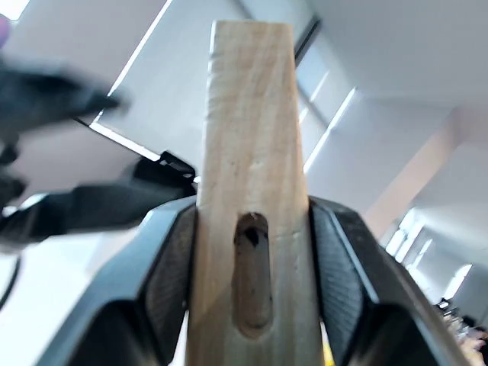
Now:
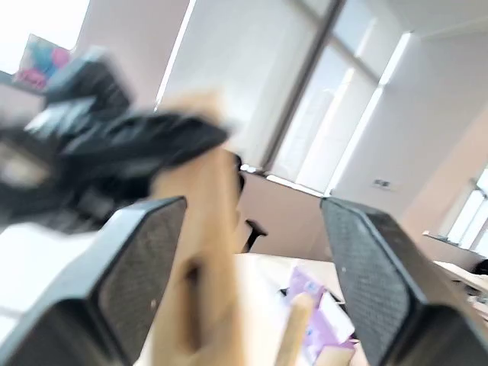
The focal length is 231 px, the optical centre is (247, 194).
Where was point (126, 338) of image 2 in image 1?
on the gripper
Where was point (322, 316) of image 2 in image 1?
hidden
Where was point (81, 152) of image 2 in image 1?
out of view
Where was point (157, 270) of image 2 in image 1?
on the gripper
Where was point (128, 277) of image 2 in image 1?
on the gripper
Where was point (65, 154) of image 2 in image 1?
out of view
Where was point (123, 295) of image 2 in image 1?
on the gripper
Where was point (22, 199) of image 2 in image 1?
out of view
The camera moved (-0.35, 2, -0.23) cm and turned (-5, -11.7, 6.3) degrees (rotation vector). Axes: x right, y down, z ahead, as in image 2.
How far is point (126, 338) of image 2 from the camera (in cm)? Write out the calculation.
Match in image 1: it moves with the camera, so can't triangulate
Estimated depth: about 6.3 cm
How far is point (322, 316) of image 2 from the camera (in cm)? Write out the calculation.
Match in image 1: hidden, so can't triangulate
Estimated depth: about 58.5 cm
